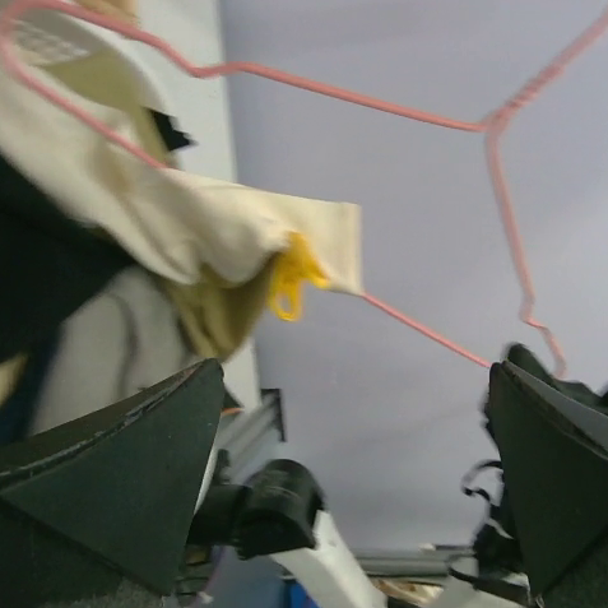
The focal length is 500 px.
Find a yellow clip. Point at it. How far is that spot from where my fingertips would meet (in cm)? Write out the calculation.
Where the fingertips would meet: pixel (357, 369), depth ≈ 14.9 cm
Yellow clip: pixel (291, 284), depth ≈ 28.3 cm
Ahead = object depth − fingertip depth = 28.3 − 14.9 = 13.4 cm
Right of the fingertips ≈ -4.2 cm
Down from the fingertips ≈ -3.2 cm
Total distance = √(ahead² + right² + down²) = √(13.4² + (-4.2)² + (-3.2)²) = 14.4 cm
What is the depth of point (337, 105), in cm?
75.3
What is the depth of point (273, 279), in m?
0.293
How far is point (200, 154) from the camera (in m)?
0.630
